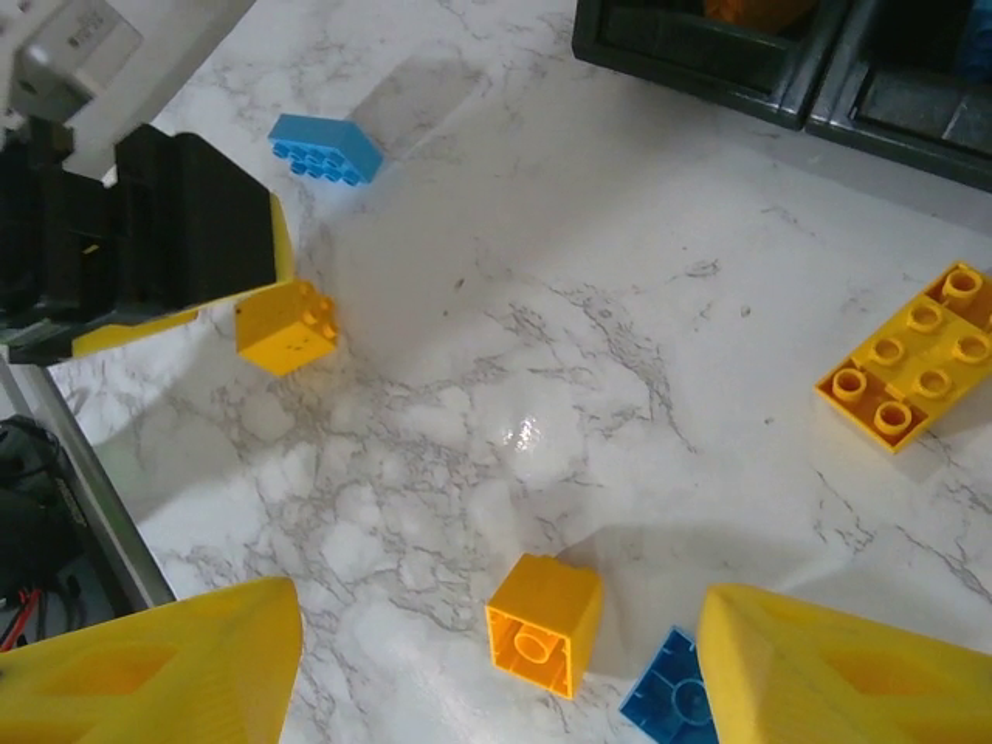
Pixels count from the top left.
Determine whether the small yellow lego located at (543, 625) is narrower than 1 inch. Reply YES or NO. Answer: NO
Depth to the flat yellow lego plate, please. Roughly is fine. Say it as you would aloud. Answer: Eight inches
Longest side of the light blue lego located at (326, 149) — how long? Roughly is fine. Say it as you would aloud. Answer: Three inches
Kindly provide the distance between the light blue lego located at (326, 149) and the flat yellow lego plate located at (915, 354). Roughly is fine. Say it as you would aloud. Answer: Twelve inches
